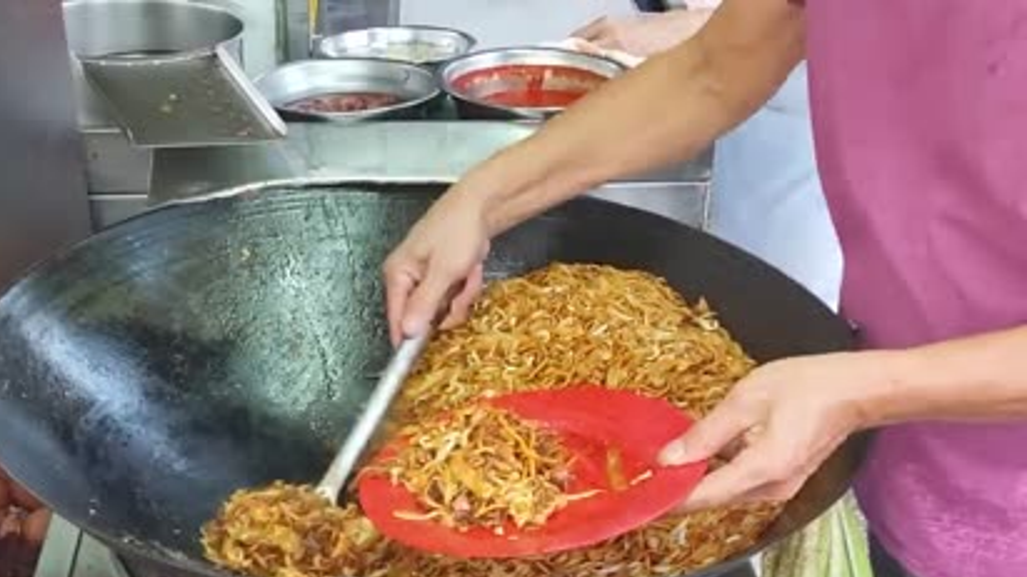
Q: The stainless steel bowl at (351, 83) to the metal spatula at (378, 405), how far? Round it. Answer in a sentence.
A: It comes to 85 centimeters.
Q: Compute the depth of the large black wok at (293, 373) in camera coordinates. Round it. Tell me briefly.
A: Estimated at 178 centimeters.
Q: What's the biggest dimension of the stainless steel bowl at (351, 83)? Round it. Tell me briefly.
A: 21 centimeters or so.
